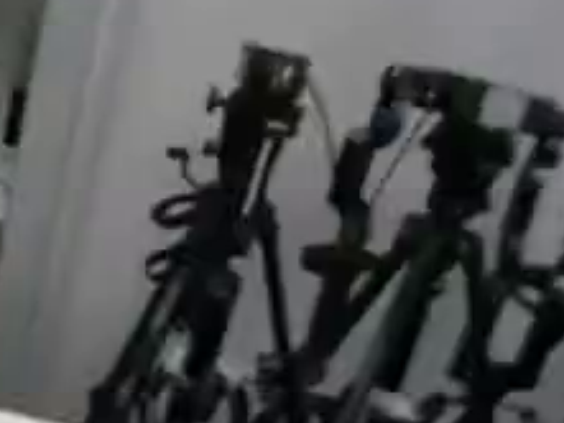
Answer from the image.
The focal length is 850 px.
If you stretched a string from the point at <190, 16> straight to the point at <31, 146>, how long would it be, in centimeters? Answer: 65.2 centimeters
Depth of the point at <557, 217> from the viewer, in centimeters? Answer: 144.8 centimeters
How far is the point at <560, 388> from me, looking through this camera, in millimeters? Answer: 1388 millimeters
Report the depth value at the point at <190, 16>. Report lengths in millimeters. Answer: 1384 millimeters
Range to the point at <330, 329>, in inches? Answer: 42.1 inches
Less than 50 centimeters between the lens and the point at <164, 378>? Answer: no
